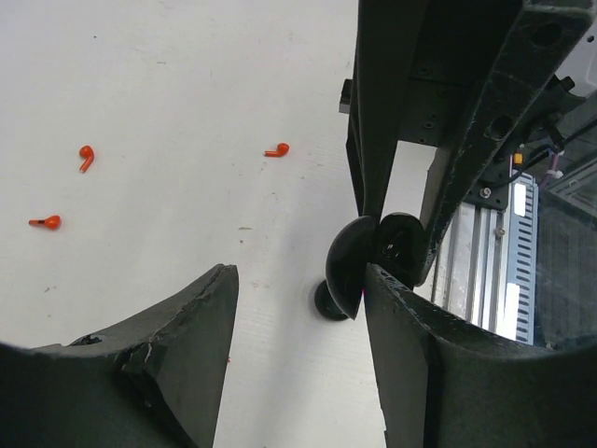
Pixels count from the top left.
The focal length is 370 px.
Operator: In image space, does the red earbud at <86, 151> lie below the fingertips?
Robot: No.
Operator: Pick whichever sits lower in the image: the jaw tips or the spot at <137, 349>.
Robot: In the image, the spot at <137, 349> appears lower than the jaw tips.
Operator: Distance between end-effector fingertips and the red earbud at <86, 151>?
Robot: I'd put it at 0.392 metres.
